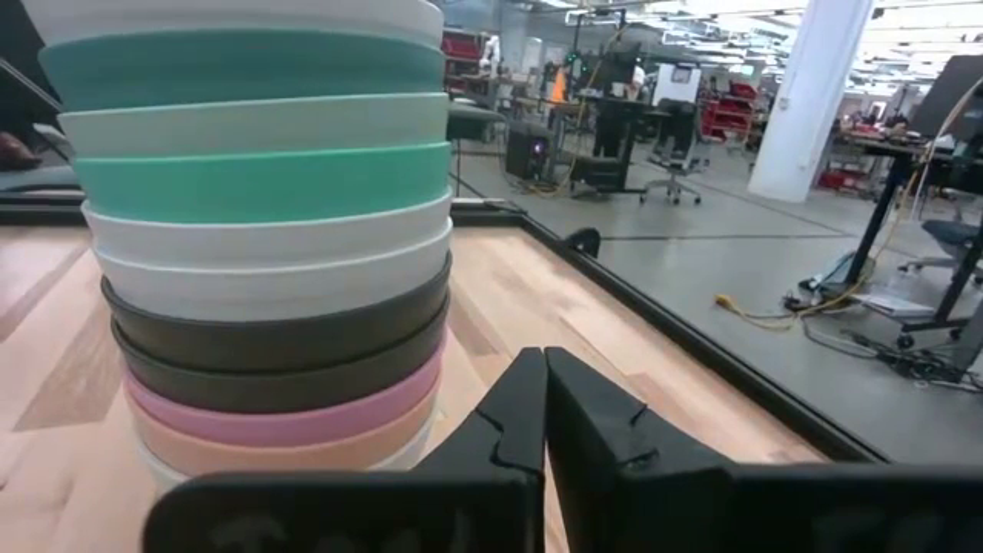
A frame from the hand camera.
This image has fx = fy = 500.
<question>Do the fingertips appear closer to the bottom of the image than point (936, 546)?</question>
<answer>No.</answer>
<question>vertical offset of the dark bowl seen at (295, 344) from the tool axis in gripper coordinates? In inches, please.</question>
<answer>The TCP, moving up or down in the tool frame to center on the dark bowl seen at (295, 344), needs to go 1.3 inches down.</answer>
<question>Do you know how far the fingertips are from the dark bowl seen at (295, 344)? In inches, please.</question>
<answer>roughly 4.5 inches</answer>
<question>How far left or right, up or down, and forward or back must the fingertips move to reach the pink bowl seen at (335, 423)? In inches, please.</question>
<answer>Travel 3.0 inches to the left, 2.8 inches down and 3.0 inches forward.</answer>
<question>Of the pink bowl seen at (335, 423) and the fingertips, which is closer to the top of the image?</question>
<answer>The fingertips are closer to the top edge than the pink bowl seen at (335, 423).</answer>
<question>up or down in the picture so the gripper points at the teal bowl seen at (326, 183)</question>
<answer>Up, in the image.</answer>
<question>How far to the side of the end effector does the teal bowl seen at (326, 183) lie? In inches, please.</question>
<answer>2.6 inches to the left.</answer>
